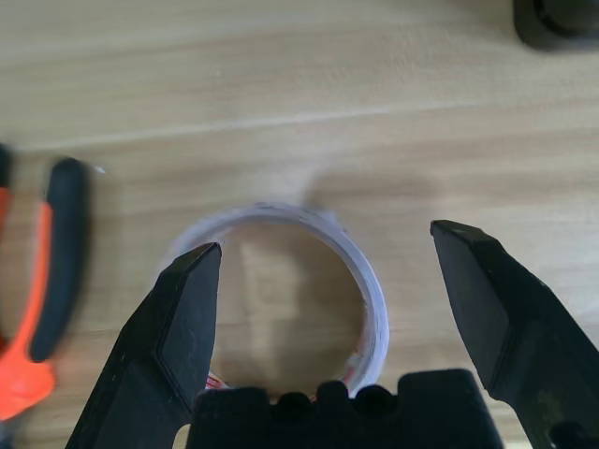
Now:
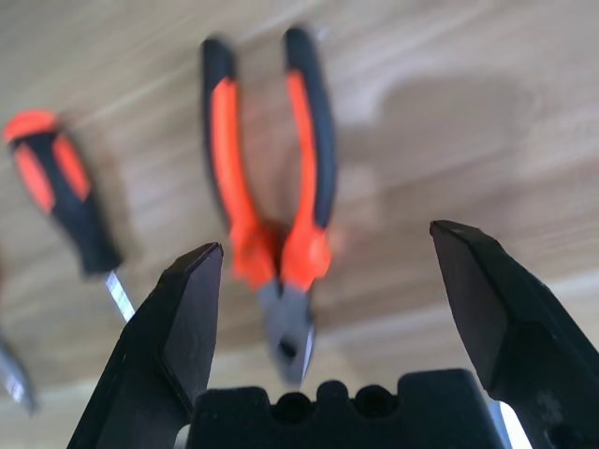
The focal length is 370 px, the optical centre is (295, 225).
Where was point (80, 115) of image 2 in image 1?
out of view
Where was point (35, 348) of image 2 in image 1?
out of view
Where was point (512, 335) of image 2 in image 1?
on the gripper
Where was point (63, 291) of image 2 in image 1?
out of view
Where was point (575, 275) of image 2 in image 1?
hidden
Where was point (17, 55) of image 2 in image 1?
out of view
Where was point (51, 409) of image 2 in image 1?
out of view
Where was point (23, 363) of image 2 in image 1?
out of view
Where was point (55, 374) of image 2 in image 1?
out of view
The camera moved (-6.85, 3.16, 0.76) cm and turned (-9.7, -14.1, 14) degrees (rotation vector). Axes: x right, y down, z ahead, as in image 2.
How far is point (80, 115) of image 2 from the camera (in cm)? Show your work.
In image 1: out of view, so can't triangulate
Estimated depth ~ 19.3 cm
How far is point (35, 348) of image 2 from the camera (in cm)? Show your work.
In image 1: out of view, so can't triangulate
Estimated depth ~ 23.7 cm
